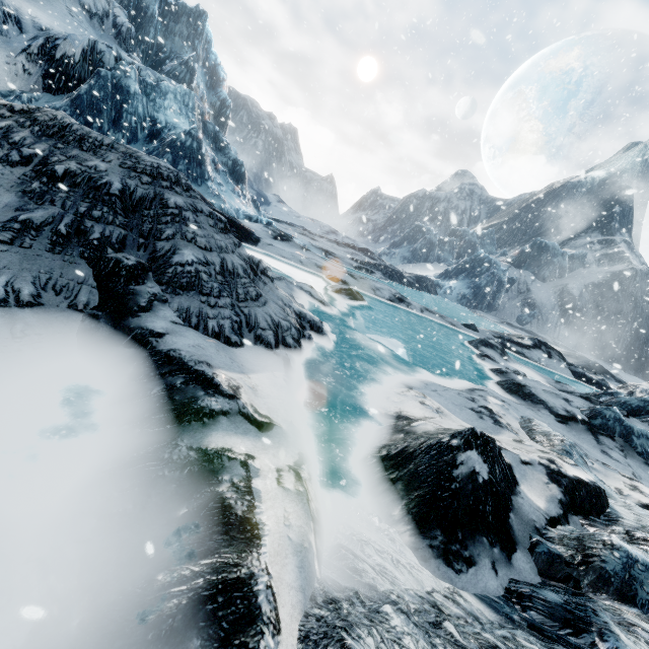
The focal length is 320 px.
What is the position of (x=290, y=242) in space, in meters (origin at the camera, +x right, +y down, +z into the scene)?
(-1.40, -3.37, 13.41)

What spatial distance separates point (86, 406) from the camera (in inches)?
83.6

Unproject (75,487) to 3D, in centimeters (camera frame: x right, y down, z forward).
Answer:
(-126, 83, 165)

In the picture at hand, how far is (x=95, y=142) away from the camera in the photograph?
4.05 metres

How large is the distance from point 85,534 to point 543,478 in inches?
127

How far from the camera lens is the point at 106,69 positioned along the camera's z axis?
14555mm

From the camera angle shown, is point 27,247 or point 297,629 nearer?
point 297,629

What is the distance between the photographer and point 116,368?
244 cm

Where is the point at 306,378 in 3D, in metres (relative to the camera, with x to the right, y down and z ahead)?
(-0.20, 0.62, 3.73)

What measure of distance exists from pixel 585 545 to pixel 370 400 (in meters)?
2.09

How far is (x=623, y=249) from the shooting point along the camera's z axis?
129ft

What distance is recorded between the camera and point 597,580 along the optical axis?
1861 millimetres

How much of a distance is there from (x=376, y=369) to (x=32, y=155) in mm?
4927

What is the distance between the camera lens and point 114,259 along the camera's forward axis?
314cm

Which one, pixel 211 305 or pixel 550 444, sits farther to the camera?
pixel 550 444

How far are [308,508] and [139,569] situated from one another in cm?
82

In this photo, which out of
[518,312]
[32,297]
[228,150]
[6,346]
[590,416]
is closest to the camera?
[6,346]

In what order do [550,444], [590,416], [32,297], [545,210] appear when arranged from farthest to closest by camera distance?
[545,210] → [590,416] → [550,444] → [32,297]

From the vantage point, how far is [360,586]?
5.20 feet

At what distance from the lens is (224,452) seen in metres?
1.92

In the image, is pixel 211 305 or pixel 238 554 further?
pixel 211 305

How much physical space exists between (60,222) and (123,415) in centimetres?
221

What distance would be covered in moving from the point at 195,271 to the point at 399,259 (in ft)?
145
